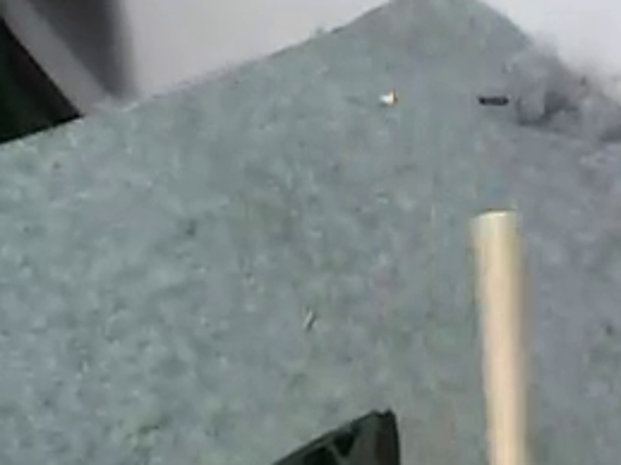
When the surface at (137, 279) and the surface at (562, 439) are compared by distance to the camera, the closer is the surface at (562, 439).
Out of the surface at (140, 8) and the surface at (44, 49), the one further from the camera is the surface at (44, 49).
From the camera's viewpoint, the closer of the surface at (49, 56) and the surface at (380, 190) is the surface at (380, 190).
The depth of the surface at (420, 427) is 0.48 metres.
